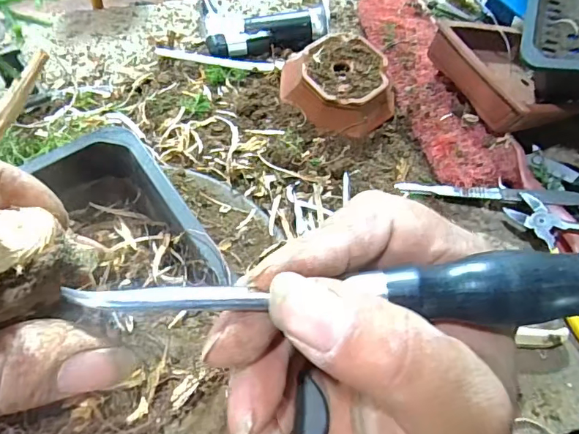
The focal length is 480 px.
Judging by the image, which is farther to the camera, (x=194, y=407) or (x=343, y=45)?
(x=343, y=45)

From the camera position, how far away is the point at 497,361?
0.15m

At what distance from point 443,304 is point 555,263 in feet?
0.11

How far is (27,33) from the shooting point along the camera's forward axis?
1.510 feet

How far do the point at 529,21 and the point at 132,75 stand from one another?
13.38 inches

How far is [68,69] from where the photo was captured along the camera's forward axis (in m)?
0.44

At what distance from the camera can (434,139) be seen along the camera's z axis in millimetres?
407

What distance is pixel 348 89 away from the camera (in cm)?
40.7

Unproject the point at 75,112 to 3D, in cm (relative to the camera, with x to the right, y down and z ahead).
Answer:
(-18.7, -9.1, 40.2)

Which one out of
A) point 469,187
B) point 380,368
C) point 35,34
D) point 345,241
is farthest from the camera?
point 35,34

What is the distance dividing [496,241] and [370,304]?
0.29 m

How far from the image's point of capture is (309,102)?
1.359 feet

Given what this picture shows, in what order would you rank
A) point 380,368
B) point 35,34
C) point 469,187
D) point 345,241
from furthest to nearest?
point 35,34, point 469,187, point 345,241, point 380,368

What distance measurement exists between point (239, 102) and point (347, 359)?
1.095ft

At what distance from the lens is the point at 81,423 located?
6.03 inches

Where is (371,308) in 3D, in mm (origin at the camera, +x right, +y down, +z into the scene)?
(22, 24, 134)

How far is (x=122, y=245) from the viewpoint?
0.23 meters

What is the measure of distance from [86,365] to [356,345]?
0.08 m

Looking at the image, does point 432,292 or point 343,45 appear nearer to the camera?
point 432,292

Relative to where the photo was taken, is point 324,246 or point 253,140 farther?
point 253,140

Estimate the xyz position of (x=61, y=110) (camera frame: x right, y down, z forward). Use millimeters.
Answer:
(-198, -93, 401)

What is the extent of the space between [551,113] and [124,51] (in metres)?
0.39

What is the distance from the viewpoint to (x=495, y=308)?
0.14 metres
